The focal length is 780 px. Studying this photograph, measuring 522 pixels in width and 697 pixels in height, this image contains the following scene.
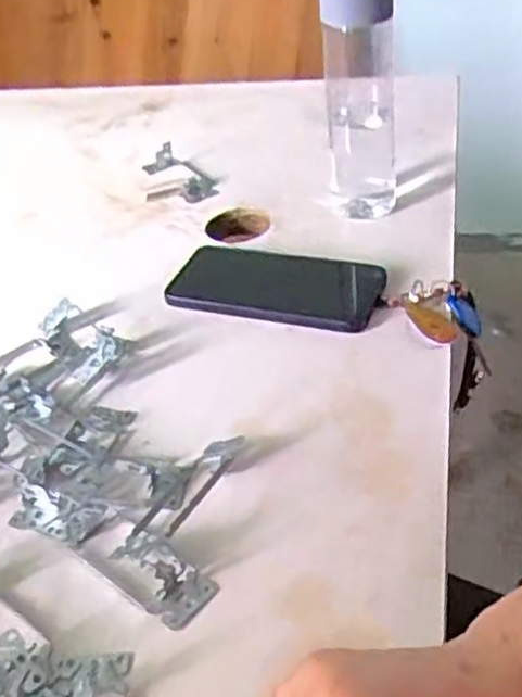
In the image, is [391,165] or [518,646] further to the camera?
[391,165]

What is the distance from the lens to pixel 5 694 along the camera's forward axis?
1.213 ft

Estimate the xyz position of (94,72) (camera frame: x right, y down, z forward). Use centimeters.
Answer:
(-33.7, -56.0, 163.7)

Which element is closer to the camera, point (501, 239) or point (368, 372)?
point (368, 372)

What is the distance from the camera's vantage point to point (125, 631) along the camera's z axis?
40.1cm

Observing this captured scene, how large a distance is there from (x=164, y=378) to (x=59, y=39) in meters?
1.256

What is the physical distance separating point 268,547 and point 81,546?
0.358 feet

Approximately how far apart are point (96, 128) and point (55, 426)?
1.678 feet

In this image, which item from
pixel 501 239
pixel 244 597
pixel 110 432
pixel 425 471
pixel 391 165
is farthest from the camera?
pixel 501 239

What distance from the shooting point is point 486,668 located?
0.934ft

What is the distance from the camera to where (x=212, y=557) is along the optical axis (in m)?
0.428

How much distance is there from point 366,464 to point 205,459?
0.099 metres

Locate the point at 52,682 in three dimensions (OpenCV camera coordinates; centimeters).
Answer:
(-10.2, 16.4, 37.8)

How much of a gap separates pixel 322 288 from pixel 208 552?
232 millimetres

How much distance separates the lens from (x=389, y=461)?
46.8 cm

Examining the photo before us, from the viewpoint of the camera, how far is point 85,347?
1.950 ft

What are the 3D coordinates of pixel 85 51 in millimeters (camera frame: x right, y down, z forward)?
(-349, -590, 1608)

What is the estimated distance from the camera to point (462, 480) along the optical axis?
4.373 feet

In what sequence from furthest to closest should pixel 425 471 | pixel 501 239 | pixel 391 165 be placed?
pixel 501 239
pixel 391 165
pixel 425 471

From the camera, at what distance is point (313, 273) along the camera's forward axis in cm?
59.7

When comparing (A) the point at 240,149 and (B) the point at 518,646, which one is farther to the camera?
(A) the point at 240,149

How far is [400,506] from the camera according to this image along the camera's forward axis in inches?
17.46

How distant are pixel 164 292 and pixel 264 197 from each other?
157mm
